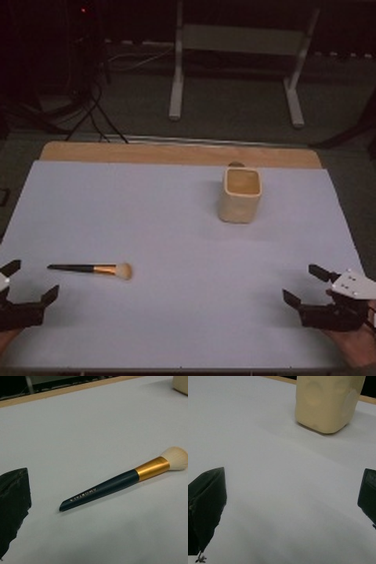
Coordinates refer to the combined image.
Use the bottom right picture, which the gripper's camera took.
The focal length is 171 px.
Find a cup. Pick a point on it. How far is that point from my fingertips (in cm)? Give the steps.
Where the fingertips would meet: at (288, 479), depth ≈ 11.2 cm
Cup: at (328, 400), depth ≈ 23.5 cm
Ahead = object depth - fingertip depth = 23.5 - 11.2 = 12.3 cm
Right of the fingertips ≈ 6.5 cm
Down from the fingertips ≈ -10.2 cm
Straight-line distance = √(ahead² + right² + down²) = √(12.3² + 6.5² + (-10.2)²) = 17.3 cm
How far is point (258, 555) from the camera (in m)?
0.144
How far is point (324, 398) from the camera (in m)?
0.237
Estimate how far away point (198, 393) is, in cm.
42.6
